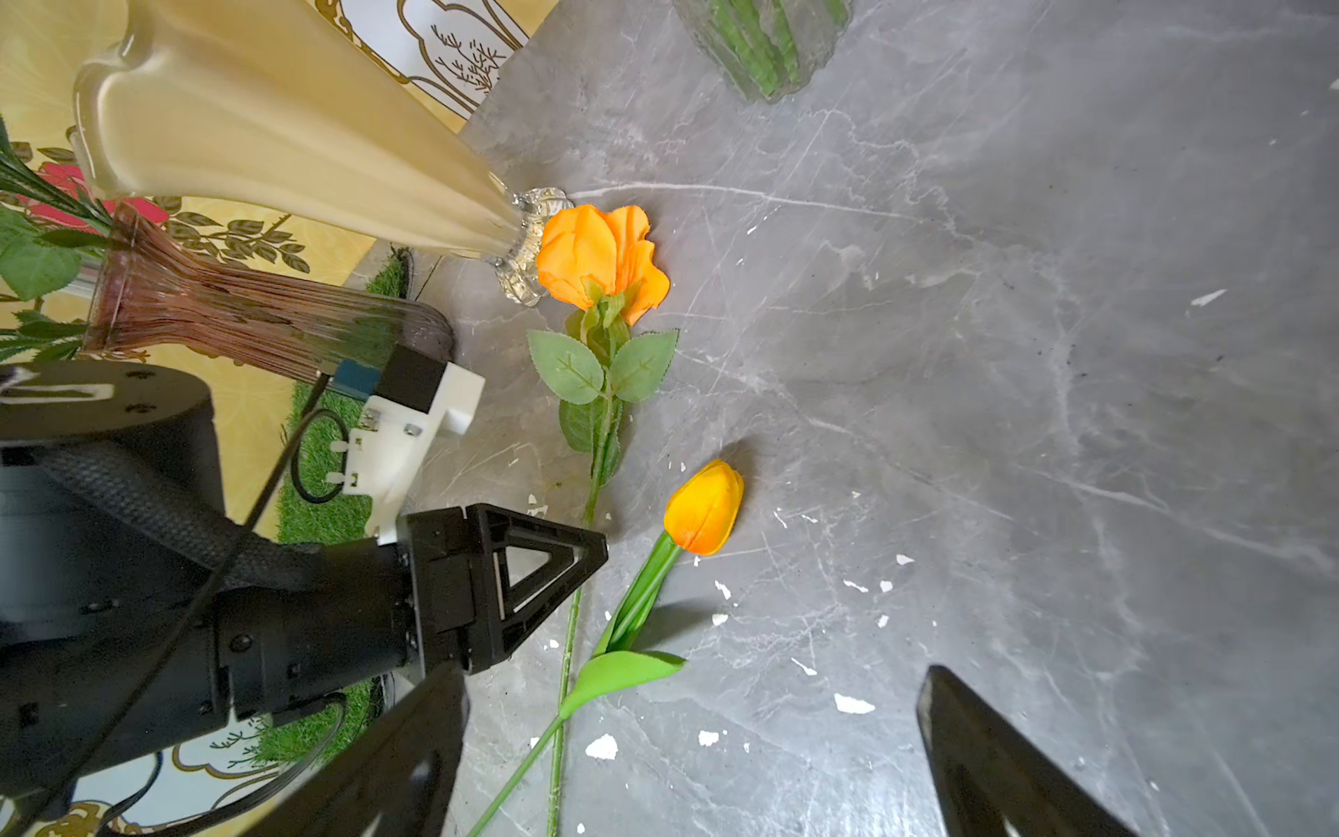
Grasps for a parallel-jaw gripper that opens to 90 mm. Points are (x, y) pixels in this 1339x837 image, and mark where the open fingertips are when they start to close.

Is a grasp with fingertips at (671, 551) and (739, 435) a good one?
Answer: Yes

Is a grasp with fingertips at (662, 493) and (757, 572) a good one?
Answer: Yes

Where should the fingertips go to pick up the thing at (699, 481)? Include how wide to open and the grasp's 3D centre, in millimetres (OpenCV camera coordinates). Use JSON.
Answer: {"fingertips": [[673, 473], [773, 529]], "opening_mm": 67, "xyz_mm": [18, 38, 246]}

